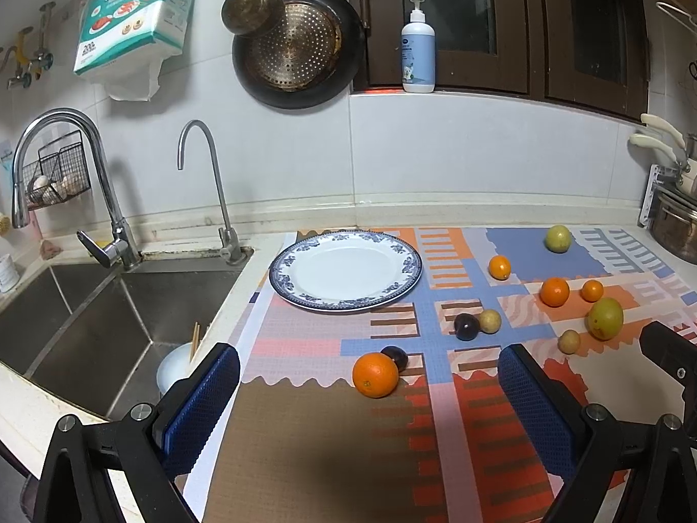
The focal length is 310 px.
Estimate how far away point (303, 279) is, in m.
0.435
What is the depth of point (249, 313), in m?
0.378
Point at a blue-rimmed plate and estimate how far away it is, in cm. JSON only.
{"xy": [345, 270], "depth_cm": 45.3}
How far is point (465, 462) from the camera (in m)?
0.199
